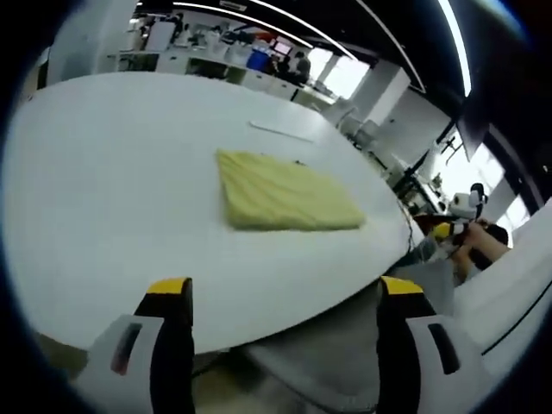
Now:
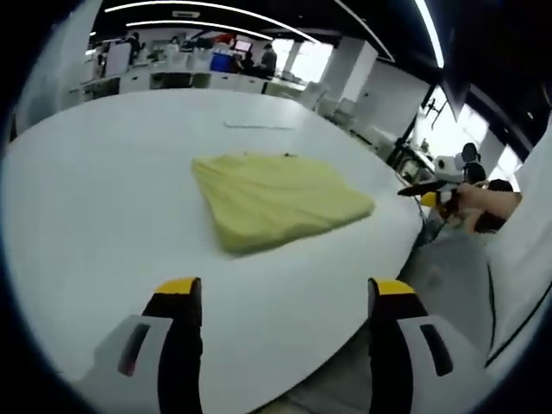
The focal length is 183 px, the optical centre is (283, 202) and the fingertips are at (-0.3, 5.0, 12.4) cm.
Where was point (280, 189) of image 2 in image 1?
[286, 190]
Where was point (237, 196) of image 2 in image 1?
[250, 187]
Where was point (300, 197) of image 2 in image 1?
[301, 199]
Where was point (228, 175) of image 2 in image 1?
[246, 169]
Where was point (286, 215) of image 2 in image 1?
[288, 211]
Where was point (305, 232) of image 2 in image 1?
[299, 228]
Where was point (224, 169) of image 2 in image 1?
[243, 164]
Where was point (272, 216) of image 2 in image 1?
[275, 210]
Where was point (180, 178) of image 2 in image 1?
[205, 162]
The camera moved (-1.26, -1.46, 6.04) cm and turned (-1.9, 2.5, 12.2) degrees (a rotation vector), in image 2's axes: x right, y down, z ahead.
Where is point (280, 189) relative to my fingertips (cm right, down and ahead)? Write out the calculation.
Same point in image 1: (286, 190)
Lens distortion: small
With the camera's turn undone = (286, 190) rotated by (1.9, -2.5, -12.2) degrees = (275, 184)
Parallax in x = 275 - 280 = -5 px, too small to triangulate
Depth by eye ≈ 33.6 cm
Right of the camera = (x - centre x) * depth / focal length = (280 - 283) * 33.6 / 183 = -0.6 cm
Down from the camera = (y - centre y) * depth / focal length = (189 - 202) * 33.6 / 183 = -2.4 cm
From the fingertips = (right, down, depth) - fingertips = (-0.6, -2.4, 33.6) - (-0.3, 5.0, 12.4) = (-0.3, -7.4, 21.2) cm
Between the fingers? no
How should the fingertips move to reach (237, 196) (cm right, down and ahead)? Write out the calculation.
Same point in image 1: (250, 187)
Lens distortion: small
With the camera's turn undone = (250, 187) rotated by (1.9, -2.5, -12.2) degrees = (239, 189)
Parallax in y = 189 - 196 = -7 px, too small to triangulate
Depth by eye ≈ 28.0 cm
Right of the camera ≈ -7.2 cm
Down from the camera ≈ -1.1 cm
From the fingertips = (right, down, depth) - fingertips = (-7.2, -1.1, 28.0) - (-0.3, 5.0, 12.4) = (-6.9, -6.1, 15.6) cm
Between the fingers? no
